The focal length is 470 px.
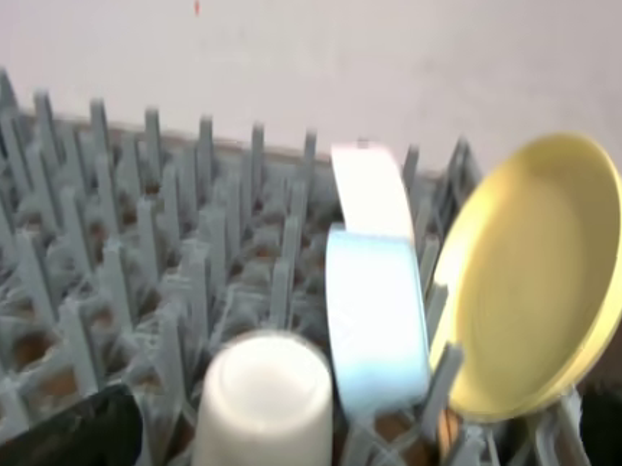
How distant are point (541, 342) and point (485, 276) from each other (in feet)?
0.285

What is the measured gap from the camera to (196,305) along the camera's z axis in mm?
319

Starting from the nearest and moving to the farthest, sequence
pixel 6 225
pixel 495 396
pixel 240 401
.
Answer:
pixel 240 401, pixel 495 396, pixel 6 225

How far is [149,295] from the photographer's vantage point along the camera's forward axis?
376mm

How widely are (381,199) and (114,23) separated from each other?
0.439 m

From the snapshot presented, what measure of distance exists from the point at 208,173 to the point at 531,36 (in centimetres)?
40.4

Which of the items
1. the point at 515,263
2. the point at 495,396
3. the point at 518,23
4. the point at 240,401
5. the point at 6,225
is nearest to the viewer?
the point at 240,401

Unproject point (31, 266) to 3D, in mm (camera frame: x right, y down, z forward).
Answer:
(-177, 21, 313)

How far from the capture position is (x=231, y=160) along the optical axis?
526mm

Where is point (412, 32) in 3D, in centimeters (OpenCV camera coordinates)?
(11.9, -23.6, 54.5)

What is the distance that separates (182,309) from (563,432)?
0.267m

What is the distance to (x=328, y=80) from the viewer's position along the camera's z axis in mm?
587

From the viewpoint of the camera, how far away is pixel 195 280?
1.007ft

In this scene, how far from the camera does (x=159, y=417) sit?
29.3 cm

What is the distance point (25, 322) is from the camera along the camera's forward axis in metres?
0.343

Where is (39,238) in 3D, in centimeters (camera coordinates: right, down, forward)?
(-17.0, 0.4, 31.1)

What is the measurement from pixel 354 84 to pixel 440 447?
1.446 ft

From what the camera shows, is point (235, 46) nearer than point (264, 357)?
No

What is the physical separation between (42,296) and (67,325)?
3.18 inches

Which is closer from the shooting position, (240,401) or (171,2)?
(240,401)

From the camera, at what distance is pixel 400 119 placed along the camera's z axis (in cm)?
60.3

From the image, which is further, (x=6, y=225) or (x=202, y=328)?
(x=6, y=225)

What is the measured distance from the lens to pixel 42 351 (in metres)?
0.338
